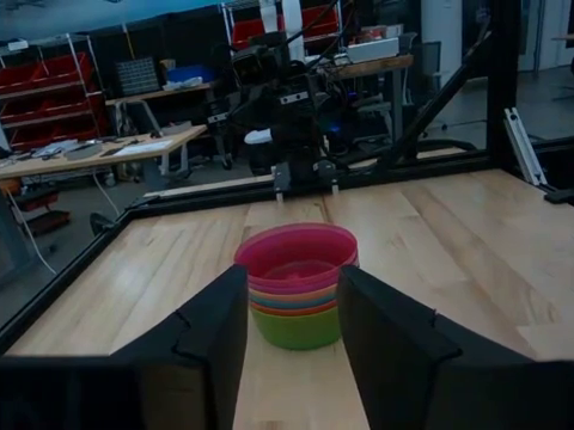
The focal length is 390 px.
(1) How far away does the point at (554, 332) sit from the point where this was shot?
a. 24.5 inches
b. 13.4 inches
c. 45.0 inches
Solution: b. 13.4 inches
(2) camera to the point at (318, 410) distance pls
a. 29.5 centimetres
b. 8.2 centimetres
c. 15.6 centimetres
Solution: a. 29.5 centimetres
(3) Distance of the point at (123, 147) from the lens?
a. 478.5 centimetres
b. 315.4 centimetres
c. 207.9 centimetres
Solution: c. 207.9 centimetres
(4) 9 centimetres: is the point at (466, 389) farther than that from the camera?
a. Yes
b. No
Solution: b. No
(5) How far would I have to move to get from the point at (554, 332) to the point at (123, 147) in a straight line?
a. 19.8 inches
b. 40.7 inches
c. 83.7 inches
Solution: c. 83.7 inches
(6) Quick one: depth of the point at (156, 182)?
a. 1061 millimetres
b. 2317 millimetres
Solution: b. 2317 millimetres
